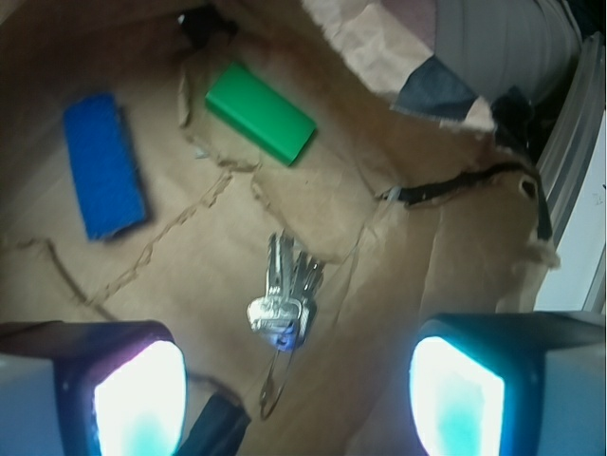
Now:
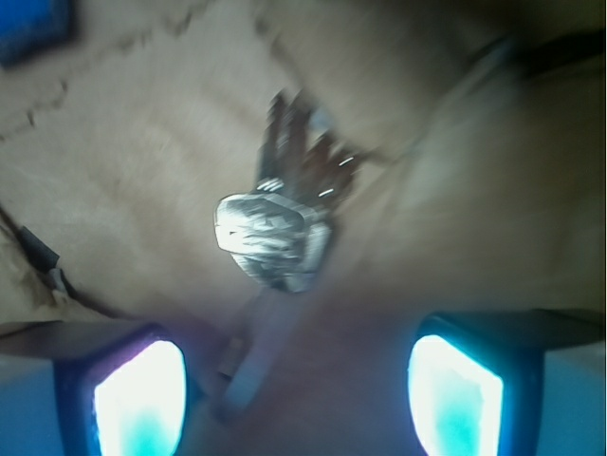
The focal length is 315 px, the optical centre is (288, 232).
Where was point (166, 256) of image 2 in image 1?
[221, 339]
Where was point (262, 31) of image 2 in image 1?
[258, 197]
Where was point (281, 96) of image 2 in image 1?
[273, 235]
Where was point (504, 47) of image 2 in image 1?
[395, 192]
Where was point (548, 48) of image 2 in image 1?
[419, 191]
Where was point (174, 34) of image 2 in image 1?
[208, 207]
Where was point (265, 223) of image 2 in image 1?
[274, 313]
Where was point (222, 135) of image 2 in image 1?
[243, 264]
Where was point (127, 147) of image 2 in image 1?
[191, 280]
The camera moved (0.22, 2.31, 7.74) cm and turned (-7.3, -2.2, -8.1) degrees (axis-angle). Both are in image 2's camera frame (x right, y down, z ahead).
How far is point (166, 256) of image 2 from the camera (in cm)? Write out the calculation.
Match in image 1: (221, 339)
Lens distortion: small
Without the rotation = (221, 339) rotated by (7.3, 2.2, 8.1) degrees = (224, 286)
Parallax in x = 224 − 166 = 58 px
Pixels from centre = 224 − 288 = -64 px
Depth = (focal length × move right − pixels from centre × move ahead) / parallax = (315 × 0.22 − (-64) × 7.74) / 58 = (69.3 − (-495.36)) / 58 = 564.66 / 58 = 9.7 cm
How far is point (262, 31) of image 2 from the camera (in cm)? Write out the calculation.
Match in image 1: (258, 197)
Lens distortion: too large to triangulate
Estimated depth ≈ 10.3 cm
